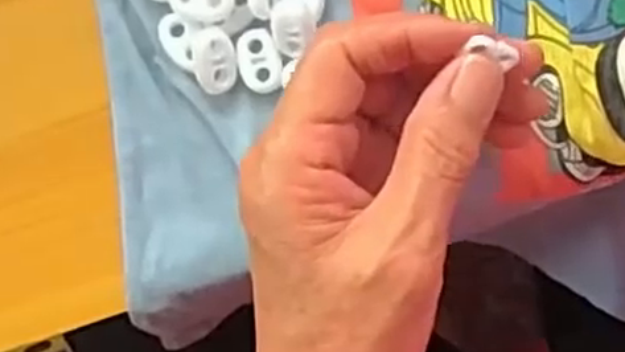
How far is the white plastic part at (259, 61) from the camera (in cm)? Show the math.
Opposite edges: (260, 27), (260, 94)
Real size ≈ 2.4 cm
Size in the image = 94 - 27 = 67 px
Focal length ≈ 930 px
Depth = focal length · real size / size in the image = 930 · 2.4 / 67 = 33.3 cm
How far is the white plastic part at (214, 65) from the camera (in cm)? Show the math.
Opposite edges: (214, 26), (214, 95)
Real size ≈ 2.4 cm
Size in the image = 95 - 26 = 69 px
Depth = focal length · real size / size in the image = 930 · 2.4 / 69 = 32.3 cm
